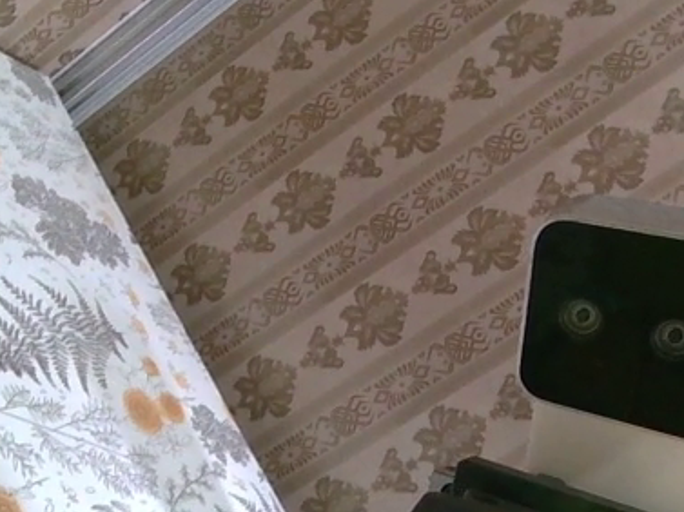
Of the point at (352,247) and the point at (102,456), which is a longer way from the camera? point at (352,247)
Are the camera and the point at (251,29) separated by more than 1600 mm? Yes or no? No
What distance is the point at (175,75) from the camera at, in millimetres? 804
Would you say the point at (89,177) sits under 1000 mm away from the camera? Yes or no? Yes
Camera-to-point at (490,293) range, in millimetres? 668
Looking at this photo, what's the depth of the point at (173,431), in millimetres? 565
